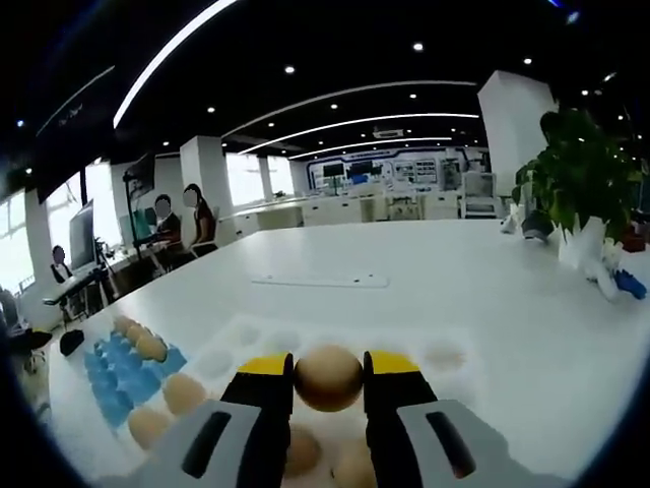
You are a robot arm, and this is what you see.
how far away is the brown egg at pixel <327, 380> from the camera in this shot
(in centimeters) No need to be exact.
Somewhere near 9 cm.

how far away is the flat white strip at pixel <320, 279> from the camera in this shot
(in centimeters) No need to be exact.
Somewhere near 43 cm.

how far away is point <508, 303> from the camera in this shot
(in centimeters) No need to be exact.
Somewhere near 23 cm.

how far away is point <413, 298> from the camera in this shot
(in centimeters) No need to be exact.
Somewhere near 31 cm.

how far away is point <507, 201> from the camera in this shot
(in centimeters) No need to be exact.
Somewhere near 201 cm.

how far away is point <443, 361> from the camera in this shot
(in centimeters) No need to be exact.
Somewhere near 15 cm.

